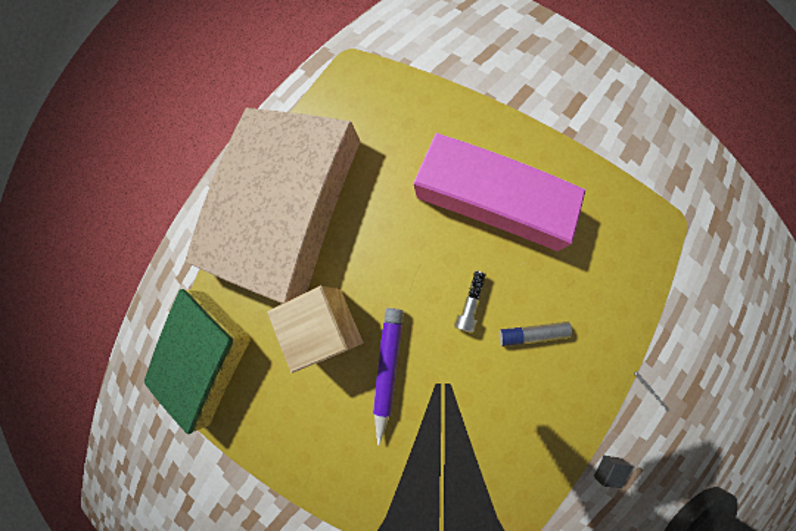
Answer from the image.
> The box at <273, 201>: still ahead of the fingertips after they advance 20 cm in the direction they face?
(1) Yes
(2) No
(2) No
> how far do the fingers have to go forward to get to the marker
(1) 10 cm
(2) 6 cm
(2) 6 cm
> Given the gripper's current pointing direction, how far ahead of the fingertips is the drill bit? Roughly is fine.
6 cm
